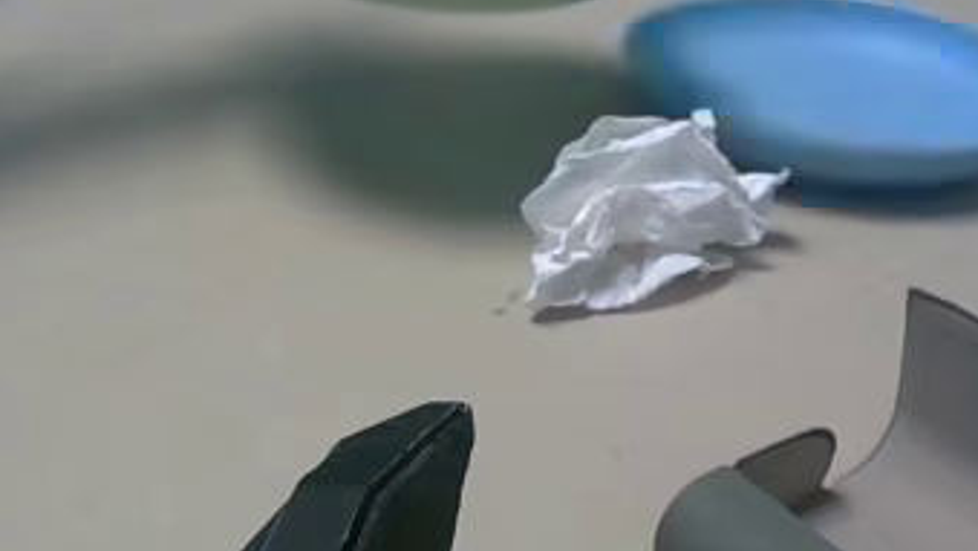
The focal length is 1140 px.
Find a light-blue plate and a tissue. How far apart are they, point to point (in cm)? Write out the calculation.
Light-blue plate: at (846, 93), depth ≈ 52.2 cm
Tissue: at (641, 203), depth ≈ 36.1 cm
Difference across the image ≈ 11.6 cm
Depth difference = 52.2 - 36.1 = 16.1 cm
Straight-line distance = sqrt(difference across the image^2 + depth difference^2) = sqrt(11.6^2 + 16.1^2) = 19.8 cm
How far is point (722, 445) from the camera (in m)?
0.307
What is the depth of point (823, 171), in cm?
42.9
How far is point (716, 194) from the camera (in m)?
0.370
